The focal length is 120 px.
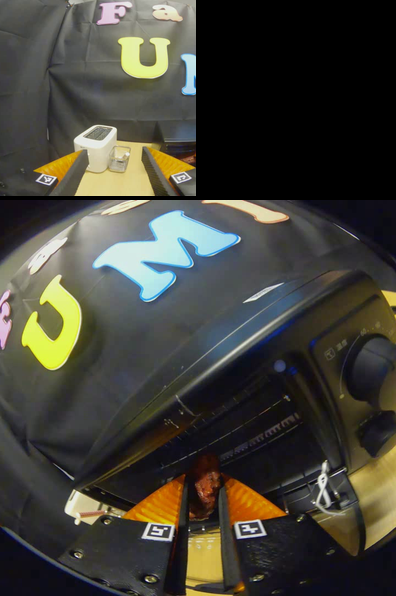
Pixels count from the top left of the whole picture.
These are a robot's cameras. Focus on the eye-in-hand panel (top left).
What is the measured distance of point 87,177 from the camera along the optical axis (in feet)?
1.238

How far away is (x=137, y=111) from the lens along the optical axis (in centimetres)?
69.1

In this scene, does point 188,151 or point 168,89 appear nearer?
point 188,151

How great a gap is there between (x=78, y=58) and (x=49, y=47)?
0.818 ft

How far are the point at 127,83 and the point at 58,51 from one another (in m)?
0.585

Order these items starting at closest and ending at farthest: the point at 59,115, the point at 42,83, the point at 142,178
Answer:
the point at 142,178 → the point at 42,83 → the point at 59,115

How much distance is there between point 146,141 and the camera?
68.4cm

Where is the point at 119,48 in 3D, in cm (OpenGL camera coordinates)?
(13.9, 37.9, -70.6)

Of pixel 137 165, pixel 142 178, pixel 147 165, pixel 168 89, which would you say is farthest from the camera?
pixel 168 89

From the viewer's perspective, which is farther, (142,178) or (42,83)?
(42,83)

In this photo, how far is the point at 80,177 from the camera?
10.0cm

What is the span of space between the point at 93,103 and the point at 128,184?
58.1cm

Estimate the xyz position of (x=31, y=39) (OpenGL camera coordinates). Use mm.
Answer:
(-453, 430, -581)

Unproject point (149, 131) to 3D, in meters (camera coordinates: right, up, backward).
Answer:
(0.327, -0.251, -0.676)

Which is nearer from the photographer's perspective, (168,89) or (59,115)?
(168,89)

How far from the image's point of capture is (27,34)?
0.542m

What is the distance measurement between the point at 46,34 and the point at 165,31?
86.7 cm

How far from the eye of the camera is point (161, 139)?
0.360m

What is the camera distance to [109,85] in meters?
0.732

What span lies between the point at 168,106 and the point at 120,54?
19.57 inches

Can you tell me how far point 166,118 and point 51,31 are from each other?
108.5 centimetres

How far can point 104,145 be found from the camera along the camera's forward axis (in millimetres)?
390

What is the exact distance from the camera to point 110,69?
728mm
